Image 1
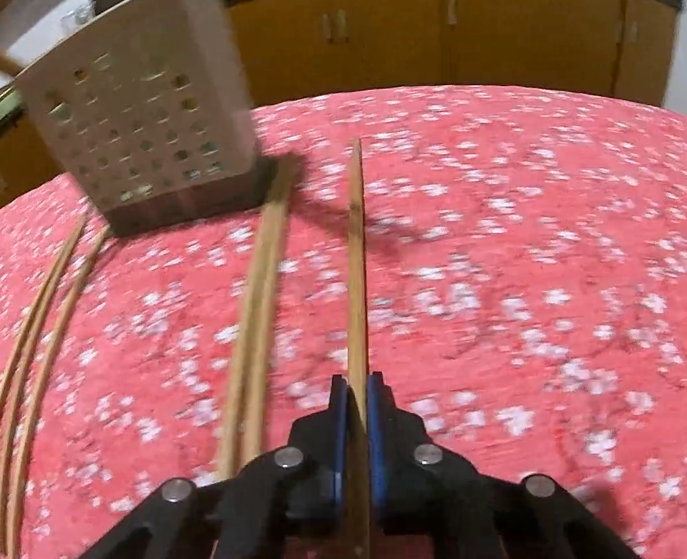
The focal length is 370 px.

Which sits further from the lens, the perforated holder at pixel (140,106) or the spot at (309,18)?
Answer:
spot at (309,18)
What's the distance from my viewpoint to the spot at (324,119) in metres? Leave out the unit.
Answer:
0.28
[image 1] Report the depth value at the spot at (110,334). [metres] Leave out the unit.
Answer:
0.17
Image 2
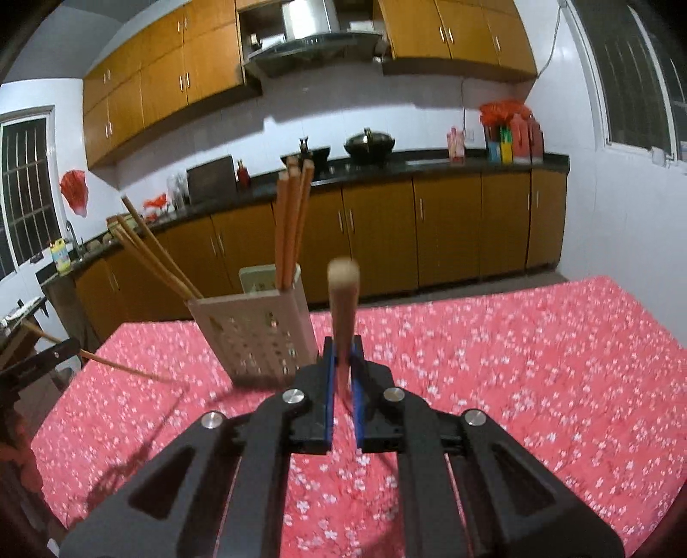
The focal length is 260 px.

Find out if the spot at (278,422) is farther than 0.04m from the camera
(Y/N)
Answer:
Y.
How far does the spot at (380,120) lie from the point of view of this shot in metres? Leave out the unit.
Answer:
1.60
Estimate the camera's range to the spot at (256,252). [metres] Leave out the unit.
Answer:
1.44
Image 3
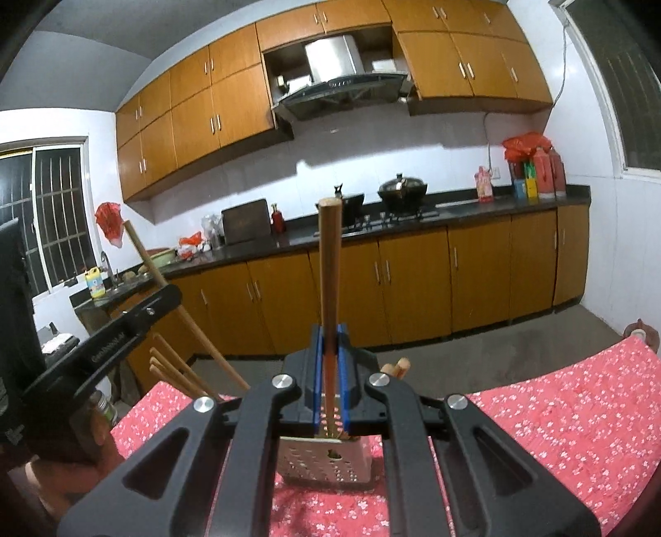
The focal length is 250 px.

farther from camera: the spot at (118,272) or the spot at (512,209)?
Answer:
spot at (118,272)
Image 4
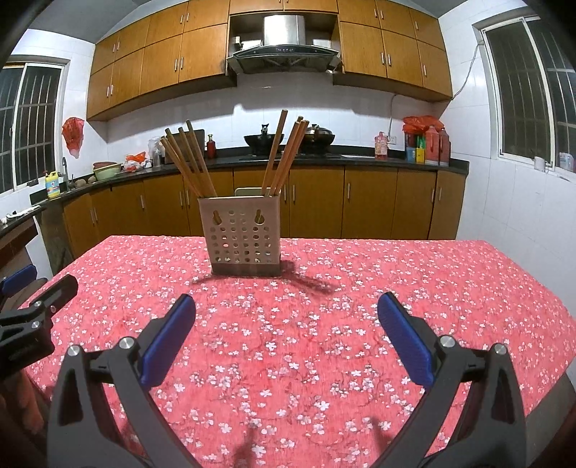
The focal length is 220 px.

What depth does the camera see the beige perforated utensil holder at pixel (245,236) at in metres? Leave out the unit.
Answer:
0.36
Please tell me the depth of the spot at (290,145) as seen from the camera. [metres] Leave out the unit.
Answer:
0.28
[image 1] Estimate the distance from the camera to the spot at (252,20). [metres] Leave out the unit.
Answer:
0.98
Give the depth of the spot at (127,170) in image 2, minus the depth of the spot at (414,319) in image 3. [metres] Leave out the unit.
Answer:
0.27
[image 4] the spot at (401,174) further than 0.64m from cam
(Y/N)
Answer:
Y.
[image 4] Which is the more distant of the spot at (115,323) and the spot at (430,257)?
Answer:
spot at (430,257)
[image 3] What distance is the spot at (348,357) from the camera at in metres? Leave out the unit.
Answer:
0.09
